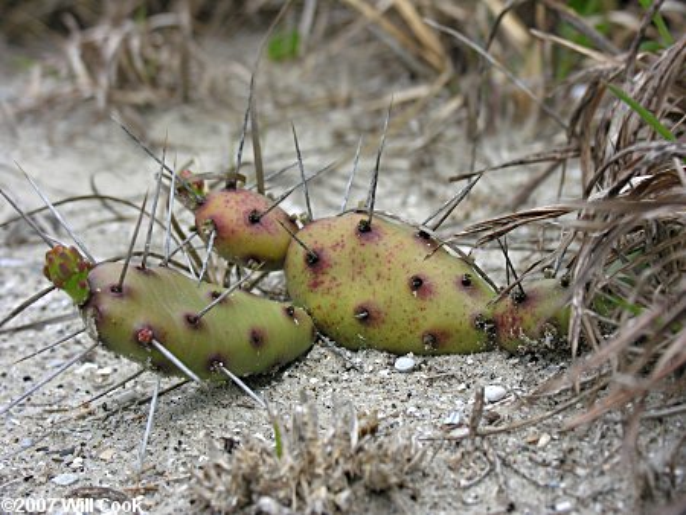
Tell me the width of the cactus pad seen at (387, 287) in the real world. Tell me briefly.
0.026 m
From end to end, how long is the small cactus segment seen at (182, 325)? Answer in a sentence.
It's 0.043 m long.
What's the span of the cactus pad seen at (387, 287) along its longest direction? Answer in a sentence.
I make the cactus pad seen at (387, 287) about 0.044 m.
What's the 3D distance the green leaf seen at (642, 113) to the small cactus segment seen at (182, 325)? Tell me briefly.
Estimated: 0.098 m.
